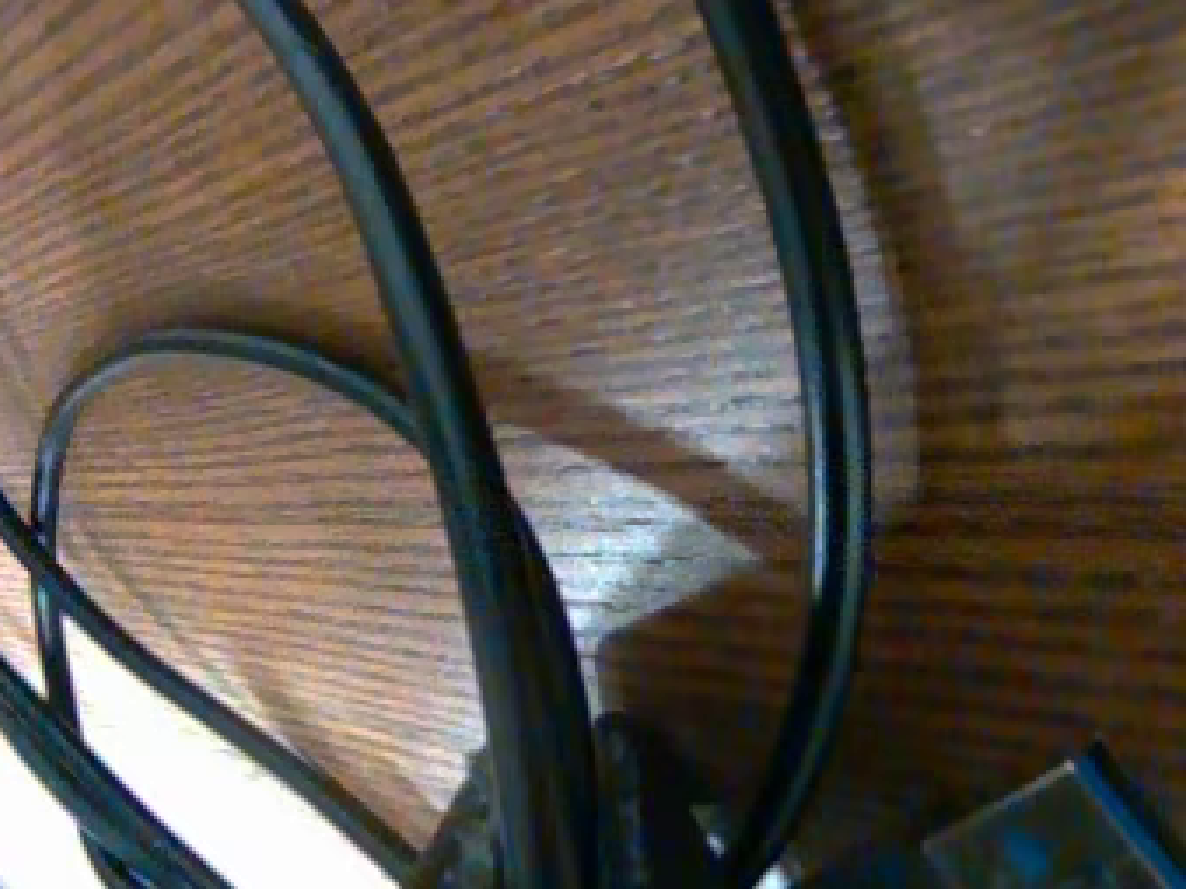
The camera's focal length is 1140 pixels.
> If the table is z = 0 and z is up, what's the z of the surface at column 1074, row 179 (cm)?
0.0
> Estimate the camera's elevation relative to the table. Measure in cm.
5.4
